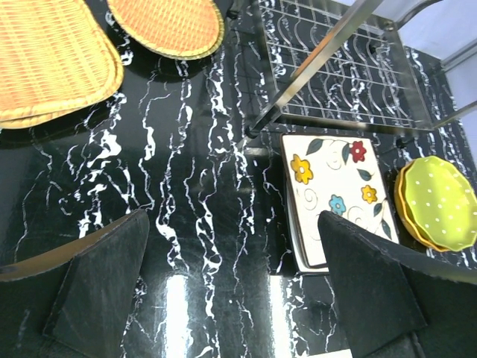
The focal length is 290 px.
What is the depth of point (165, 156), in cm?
42.1
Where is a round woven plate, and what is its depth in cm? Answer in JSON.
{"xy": [177, 29], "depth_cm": 47.3}
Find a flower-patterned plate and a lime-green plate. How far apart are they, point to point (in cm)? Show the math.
Flower-patterned plate: at (333, 174), depth ≈ 48.6 cm
Lime-green plate: at (441, 201), depth ≈ 59.6 cm
Offset in the image plane ≈ 26.7 cm
Depth offset = 59.6 - 48.6 = 11.0 cm
Distance = √(offset in the image plane² + depth offset²) = √(26.7² + 11.0²) = 28.9 cm
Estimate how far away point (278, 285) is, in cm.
42.8
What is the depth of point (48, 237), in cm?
33.4
